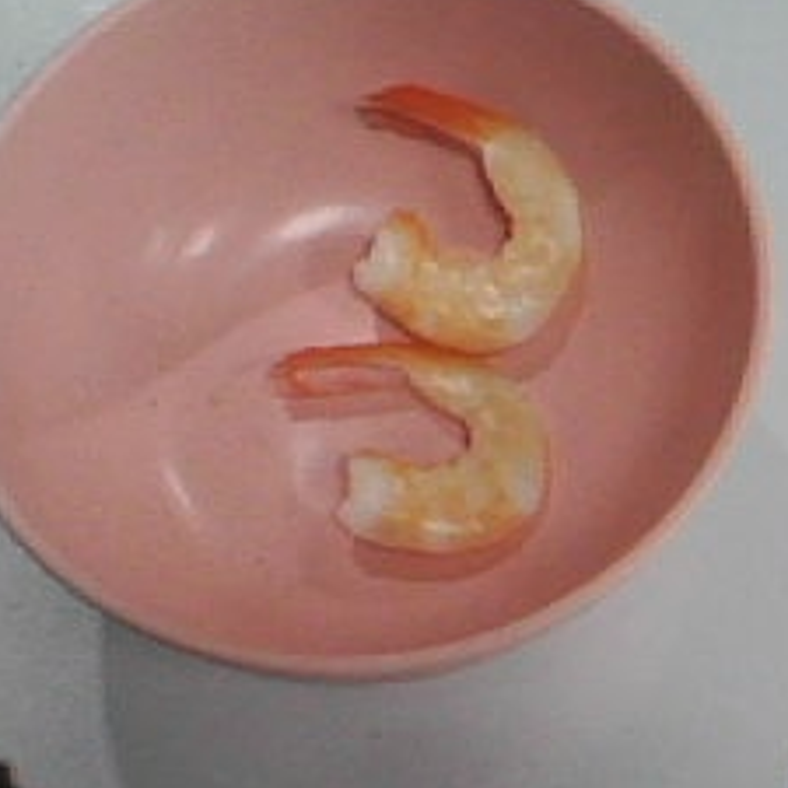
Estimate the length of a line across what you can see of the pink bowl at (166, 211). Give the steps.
Actual span ≈ 13.3 cm
Edges: (70, 584), (632, 21)
Span in the image = √((632 − 70)² + (584 − 21)²) = 795 px
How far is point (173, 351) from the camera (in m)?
0.324
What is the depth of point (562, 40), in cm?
30.4
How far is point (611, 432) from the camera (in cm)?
30.7
